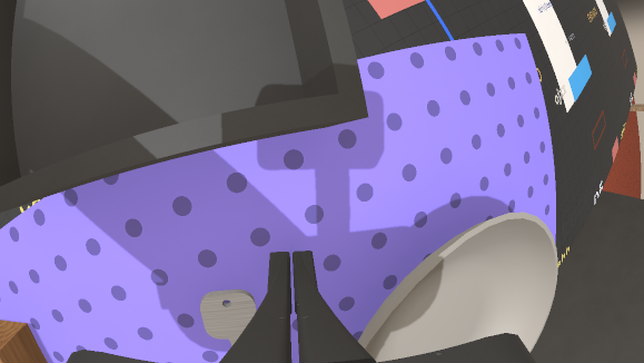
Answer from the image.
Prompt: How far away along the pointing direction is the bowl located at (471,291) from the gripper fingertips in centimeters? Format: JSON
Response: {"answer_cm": 0.6}

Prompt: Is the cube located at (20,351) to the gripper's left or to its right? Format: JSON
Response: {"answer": "left"}

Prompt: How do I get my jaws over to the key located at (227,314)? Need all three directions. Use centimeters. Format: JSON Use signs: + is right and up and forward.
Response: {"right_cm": -3.0, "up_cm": -2.4, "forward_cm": -1.2}

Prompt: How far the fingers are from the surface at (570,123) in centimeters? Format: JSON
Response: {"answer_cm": 25.7}

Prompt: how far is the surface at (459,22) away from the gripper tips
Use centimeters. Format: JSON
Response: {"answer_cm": 15.9}

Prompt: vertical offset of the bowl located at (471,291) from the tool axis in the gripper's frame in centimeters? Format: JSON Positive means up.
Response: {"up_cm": -3.8}

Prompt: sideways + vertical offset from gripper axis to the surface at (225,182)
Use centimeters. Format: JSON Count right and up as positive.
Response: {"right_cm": -2.7, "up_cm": 3.3}

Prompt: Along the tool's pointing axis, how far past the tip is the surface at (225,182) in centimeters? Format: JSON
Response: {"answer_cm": 0.7}

